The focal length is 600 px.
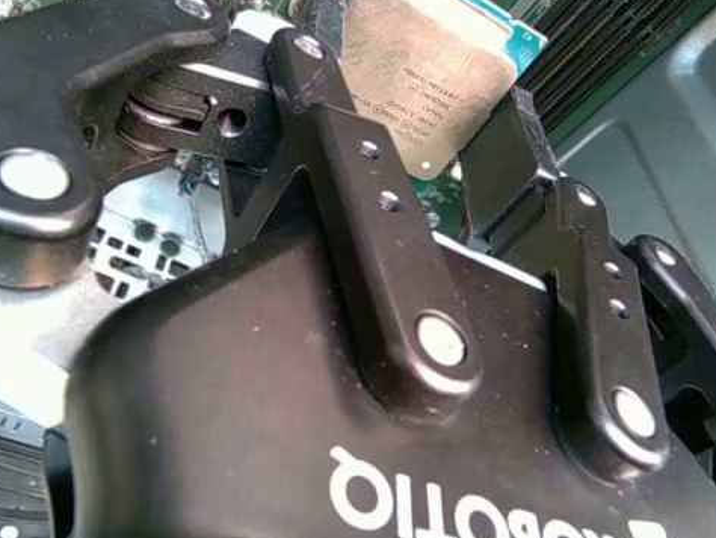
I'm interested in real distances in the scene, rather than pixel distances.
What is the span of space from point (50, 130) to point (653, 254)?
9.8 cm

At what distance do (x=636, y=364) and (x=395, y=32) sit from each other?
81 millimetres

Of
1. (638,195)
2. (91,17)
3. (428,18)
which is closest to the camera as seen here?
(91,17)

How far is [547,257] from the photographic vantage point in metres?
0.10

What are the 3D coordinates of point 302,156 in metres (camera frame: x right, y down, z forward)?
(-0.008, -0.016, 0.085)

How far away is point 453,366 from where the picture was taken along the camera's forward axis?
0.06 metres

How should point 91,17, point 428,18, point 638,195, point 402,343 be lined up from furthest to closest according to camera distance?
point 638,195 > point 428,18 > point 91,17 > point 402,343

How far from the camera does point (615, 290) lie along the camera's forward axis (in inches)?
3.42

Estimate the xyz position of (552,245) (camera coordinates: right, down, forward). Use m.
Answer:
(0.032, -0.004, 0.100)

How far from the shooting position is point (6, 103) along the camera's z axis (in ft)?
0.21

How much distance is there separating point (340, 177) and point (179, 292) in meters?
0.03

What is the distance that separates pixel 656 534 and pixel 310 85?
0.08 m

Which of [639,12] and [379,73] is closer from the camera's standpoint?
[379,73]

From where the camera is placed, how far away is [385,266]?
0.07 meters

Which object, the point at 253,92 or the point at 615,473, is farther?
the point at 253,92

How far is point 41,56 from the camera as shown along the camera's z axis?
2.81 inches

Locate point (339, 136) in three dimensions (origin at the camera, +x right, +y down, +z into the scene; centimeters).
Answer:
(-0.3, -1.8, 8.0)

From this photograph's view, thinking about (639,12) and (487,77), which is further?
(639,12)

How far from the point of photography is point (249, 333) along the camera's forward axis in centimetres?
6.0

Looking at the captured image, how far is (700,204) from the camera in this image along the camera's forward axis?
185 mm

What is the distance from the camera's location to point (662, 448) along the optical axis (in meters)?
0.07

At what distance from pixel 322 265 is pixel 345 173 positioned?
12 millimetres

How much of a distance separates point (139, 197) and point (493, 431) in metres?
0.27
